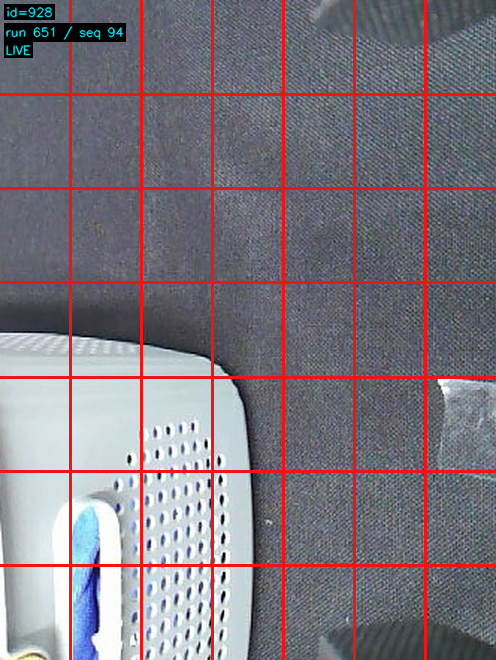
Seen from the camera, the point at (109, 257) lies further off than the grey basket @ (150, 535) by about 153 millimeters.
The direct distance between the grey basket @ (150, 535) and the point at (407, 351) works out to 154 millimeters.
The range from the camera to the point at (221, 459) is 398 millimeters.
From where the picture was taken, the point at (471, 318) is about 359 millimeters away.
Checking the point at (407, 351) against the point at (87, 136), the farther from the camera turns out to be the point at (87, 136).
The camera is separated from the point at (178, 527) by 361 millimeters.
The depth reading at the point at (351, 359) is 393 millimeters.
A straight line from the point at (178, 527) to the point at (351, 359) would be 125 millimeters long.
